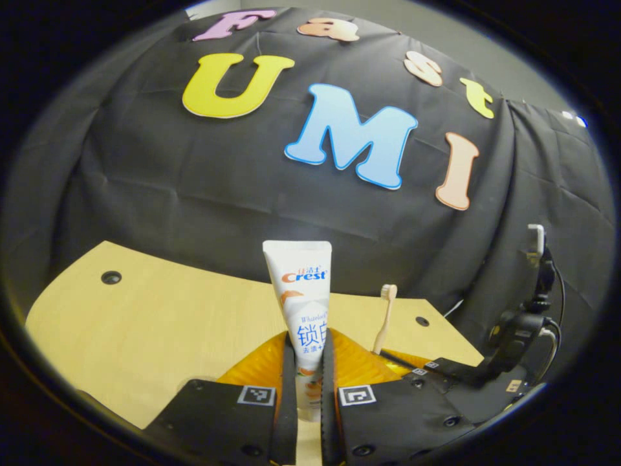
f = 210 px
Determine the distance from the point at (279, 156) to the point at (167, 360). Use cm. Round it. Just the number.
66

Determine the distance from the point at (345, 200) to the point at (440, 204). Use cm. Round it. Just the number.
40

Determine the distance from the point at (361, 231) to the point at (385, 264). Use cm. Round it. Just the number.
19

